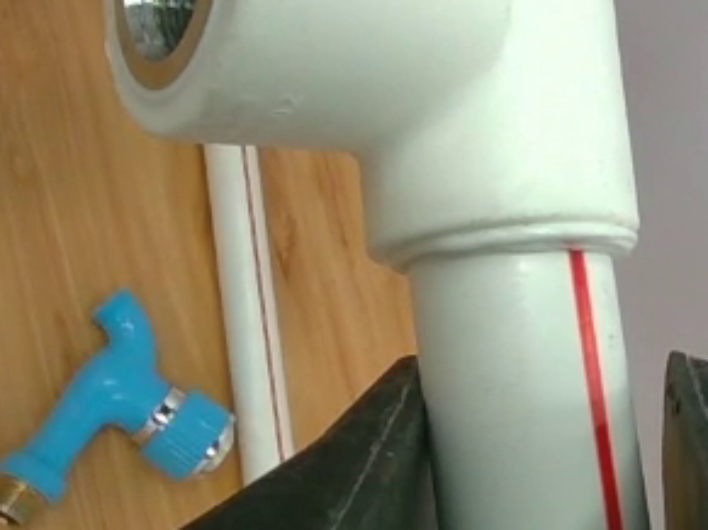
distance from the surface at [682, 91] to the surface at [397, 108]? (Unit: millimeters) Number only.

488

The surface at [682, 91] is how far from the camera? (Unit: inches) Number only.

22.0

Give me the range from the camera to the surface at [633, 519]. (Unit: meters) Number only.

0.112

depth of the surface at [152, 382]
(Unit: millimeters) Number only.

489

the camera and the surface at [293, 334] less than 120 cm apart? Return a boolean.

True

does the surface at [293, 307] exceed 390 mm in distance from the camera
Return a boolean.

True

